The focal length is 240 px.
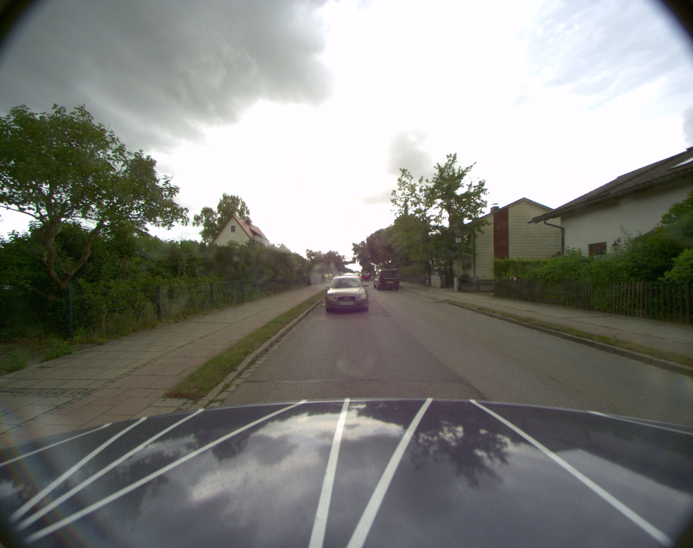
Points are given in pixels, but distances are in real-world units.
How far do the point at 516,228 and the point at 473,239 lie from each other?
4116mm

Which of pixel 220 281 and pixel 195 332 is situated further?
pixel 220 281

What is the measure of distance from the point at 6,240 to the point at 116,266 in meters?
2.37

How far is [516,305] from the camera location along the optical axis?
1103 cm

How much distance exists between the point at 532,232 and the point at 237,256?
27.2 m

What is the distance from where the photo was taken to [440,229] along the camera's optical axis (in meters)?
24.4

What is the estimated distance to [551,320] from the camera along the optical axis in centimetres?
768

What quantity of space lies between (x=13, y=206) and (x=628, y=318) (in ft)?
44.9

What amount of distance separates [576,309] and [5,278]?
1553 cm

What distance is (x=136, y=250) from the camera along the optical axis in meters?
8.22

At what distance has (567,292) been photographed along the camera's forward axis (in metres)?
8.96

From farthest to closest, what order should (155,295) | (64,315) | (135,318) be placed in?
(155,295), (135,318), (64,315)

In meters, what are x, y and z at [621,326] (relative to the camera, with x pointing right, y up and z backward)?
(7.34, -1.32, -6.53)

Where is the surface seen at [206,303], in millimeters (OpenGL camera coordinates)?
(-5385, -1008, -9288)

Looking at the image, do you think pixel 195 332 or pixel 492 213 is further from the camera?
pixel 492 213

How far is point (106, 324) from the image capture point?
5.52m

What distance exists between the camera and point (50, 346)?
489 centimetres

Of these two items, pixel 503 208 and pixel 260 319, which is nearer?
pixel 260 319

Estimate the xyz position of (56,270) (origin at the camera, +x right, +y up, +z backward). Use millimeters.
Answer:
(-6714, 143, -5608)

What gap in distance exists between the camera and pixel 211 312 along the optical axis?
8962 millimetres

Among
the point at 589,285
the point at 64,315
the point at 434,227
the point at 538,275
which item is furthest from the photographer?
the point at 434,227

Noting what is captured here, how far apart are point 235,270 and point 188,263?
8.02 ft

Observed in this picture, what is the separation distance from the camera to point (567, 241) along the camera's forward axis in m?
14.1
